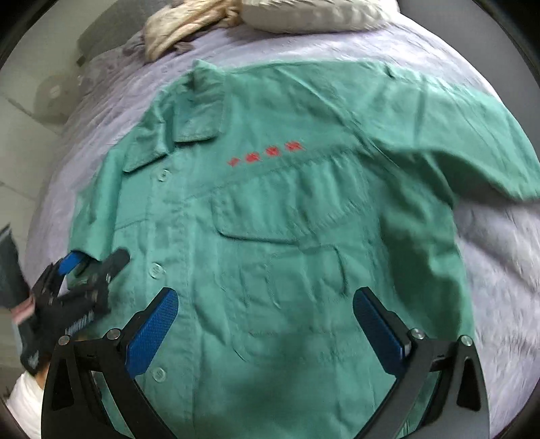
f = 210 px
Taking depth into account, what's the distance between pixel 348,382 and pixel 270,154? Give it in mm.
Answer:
approx. 199 millimetres
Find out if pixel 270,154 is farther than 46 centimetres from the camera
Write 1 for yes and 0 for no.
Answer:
0
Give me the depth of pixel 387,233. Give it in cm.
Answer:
approx. 14 centimetres
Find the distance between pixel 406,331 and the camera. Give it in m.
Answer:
approx. 0.06 metres
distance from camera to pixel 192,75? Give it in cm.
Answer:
approx. 24 centimetres
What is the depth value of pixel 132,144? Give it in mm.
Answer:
approx. 255 millimetres
